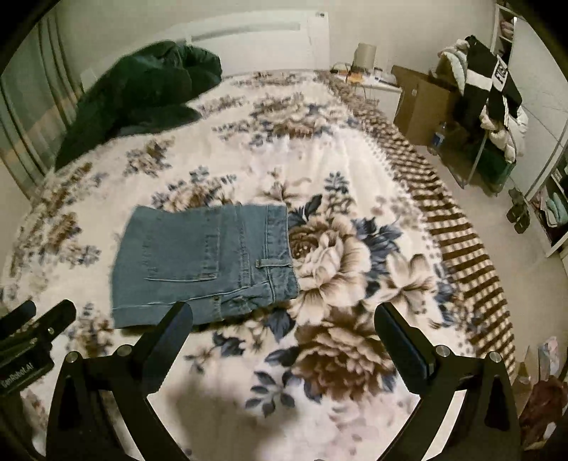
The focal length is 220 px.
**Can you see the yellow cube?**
No.

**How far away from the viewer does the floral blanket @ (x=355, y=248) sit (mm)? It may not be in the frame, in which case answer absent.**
283 mm.

